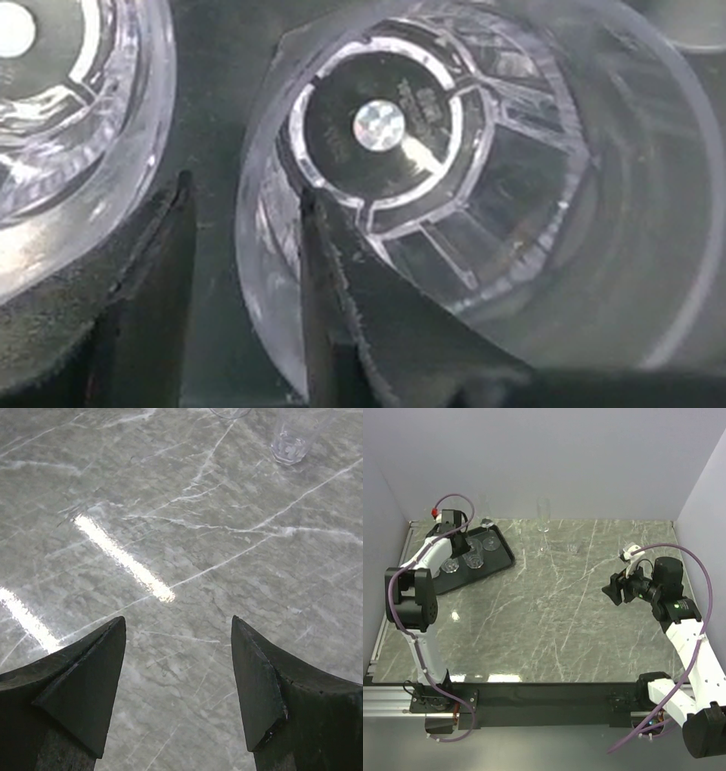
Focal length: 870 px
* **end effector lateral offset to the faceted tumbler seen at 486,162:** 0.06 m to the right
* **the faceted tumbler seen at 486,162 forward distance from tips along the gripper's axis:** 0.05 m
